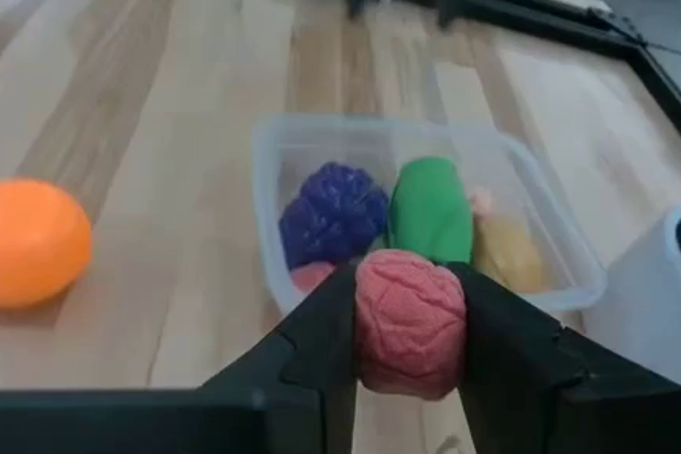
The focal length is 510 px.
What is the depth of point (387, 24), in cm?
49.0
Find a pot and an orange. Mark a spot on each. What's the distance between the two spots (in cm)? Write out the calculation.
Pot: at (656, 319), depth ≈ 25.3 cm
Orange: at (14, 246), depth ≈ 18.8 cm
Gap in the image plane ≈ 28.4 cm
Depth gap = 25.3 − 18.8 = 6.5 cm
Distance = √(gap in the image plane² + depth gap²) = √(28.4² + 6.5²) = 29.1 cm
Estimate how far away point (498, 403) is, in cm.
7.6
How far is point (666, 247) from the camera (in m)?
0.254
